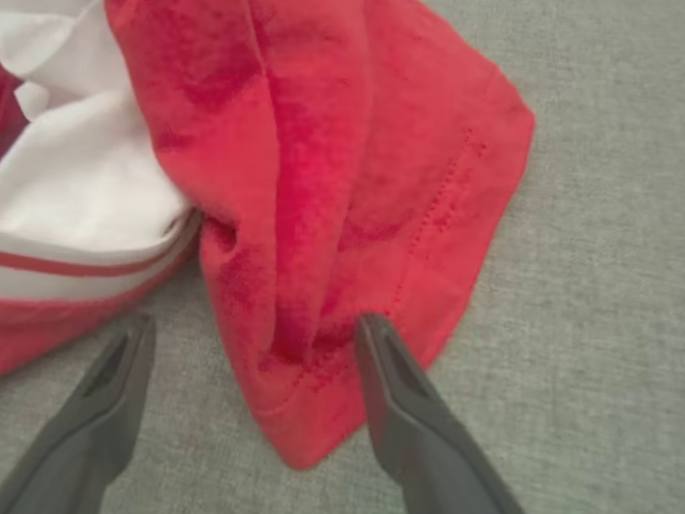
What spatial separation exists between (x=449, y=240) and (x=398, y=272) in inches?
0.70

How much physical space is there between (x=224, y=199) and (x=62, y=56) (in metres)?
0.05

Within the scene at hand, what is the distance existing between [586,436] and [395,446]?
0.05 m

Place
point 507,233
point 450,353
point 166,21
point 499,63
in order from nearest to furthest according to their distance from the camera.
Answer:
point 166,21
point 450,353
point 507,233
point 499,63

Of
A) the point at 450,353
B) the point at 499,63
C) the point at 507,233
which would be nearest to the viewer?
the point at 450,353

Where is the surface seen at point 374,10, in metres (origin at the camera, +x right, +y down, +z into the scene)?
(0.008, -0.066, 0.140)

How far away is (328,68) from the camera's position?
4.10 inches

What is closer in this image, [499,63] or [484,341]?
[484,341]

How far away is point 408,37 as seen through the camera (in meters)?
0.14

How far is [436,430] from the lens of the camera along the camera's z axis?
80mm

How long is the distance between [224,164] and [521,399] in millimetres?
81

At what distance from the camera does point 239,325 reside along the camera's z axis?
0.294 ft

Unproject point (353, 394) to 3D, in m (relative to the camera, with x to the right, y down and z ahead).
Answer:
(0.002, 0.030, 0.110)

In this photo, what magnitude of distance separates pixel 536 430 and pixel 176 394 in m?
0.08

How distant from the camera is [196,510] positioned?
9.7 cm

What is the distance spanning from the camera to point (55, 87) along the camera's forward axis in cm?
9.8

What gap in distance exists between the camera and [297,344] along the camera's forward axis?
9.8 centimetres

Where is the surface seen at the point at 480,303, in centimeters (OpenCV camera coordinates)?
(3.3, 1.1, 12.8)

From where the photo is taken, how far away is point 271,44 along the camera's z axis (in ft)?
0.33

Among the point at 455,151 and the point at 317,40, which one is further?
the point at 455,151

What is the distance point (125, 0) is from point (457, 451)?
0.10m

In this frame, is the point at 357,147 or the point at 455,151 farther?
the point at 455,151

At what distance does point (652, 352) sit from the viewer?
12.3 centimetres
